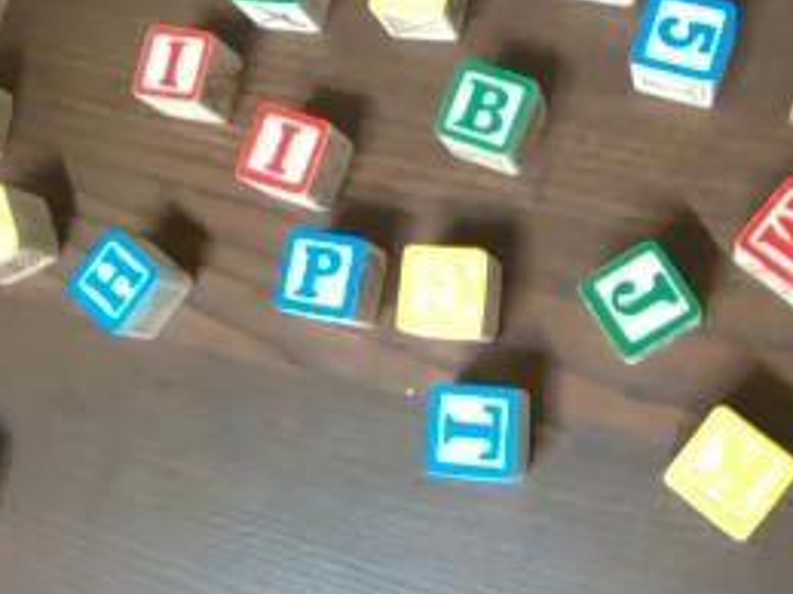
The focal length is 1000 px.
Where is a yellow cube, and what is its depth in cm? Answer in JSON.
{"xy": [733, 473], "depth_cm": 30.6}
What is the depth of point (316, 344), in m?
0.384
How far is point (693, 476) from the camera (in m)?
0.309
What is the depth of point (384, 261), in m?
0.378
